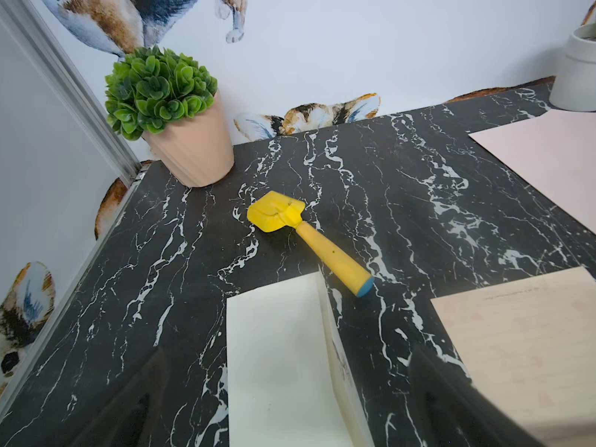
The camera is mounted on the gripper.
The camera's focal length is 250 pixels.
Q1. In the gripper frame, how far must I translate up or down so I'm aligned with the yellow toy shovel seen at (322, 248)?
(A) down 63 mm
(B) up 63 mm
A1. (A) down 63 mm

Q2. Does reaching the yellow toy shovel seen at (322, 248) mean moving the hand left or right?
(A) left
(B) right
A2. (B) right

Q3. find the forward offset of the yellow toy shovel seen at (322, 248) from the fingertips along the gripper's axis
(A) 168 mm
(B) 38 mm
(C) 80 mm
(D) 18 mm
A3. (A) 168 mm

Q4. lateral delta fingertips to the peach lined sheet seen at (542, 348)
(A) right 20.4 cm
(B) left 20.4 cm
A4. (A) right 20.4 cm

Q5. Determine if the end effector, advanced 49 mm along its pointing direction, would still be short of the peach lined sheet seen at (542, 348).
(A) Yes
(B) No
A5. (A) Yes

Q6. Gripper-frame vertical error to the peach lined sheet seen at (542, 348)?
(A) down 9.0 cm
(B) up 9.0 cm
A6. (A) down 9.0 cm

